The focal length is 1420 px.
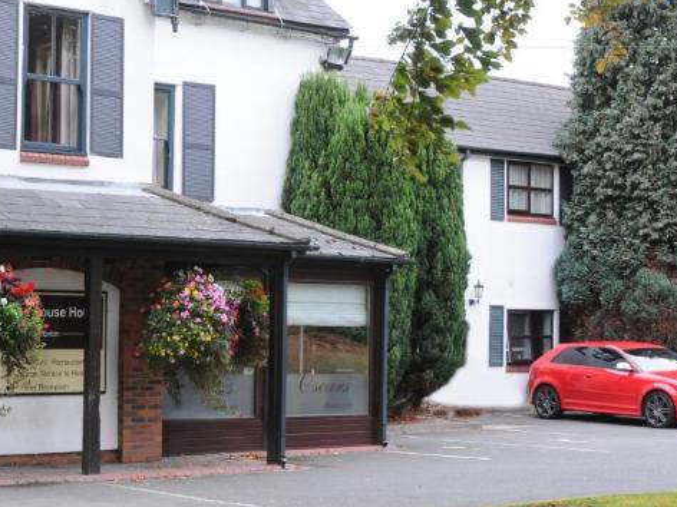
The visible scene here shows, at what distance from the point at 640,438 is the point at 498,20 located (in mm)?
14784

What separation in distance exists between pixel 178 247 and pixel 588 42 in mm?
17843

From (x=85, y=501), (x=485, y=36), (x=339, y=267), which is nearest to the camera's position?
(x=485, y=36)

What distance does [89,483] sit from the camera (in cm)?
1624

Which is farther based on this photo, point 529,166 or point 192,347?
point 529,166

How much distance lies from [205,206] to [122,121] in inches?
63.5

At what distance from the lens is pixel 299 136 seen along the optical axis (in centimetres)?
2523

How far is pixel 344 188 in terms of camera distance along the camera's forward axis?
82.7ft

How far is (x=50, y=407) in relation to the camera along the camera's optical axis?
1789cm

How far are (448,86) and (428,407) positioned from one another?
1945cm

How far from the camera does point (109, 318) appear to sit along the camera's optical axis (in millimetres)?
18356

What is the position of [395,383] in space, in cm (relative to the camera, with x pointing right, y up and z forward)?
(103, -238, 2626)

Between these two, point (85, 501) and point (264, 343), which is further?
point (264, 343)

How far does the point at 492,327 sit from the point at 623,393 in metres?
4.14

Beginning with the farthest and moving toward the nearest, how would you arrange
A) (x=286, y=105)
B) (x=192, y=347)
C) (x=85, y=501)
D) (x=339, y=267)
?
1. (x=286, y=105)
2. (x=339, y=267)
3. (x=192, y=347)
4. (x=85, y=501)

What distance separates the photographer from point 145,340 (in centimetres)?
1752

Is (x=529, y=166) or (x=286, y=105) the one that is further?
(x=529, y=166)

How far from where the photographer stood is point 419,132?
32.6 feet

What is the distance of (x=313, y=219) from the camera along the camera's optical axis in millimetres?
25148

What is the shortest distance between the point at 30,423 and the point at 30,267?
1.96 meters

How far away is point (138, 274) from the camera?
18449 millimetres

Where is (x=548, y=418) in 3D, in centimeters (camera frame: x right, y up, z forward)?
(416, -329, 2874)

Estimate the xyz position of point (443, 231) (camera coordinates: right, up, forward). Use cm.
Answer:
(195, 41, 2660)
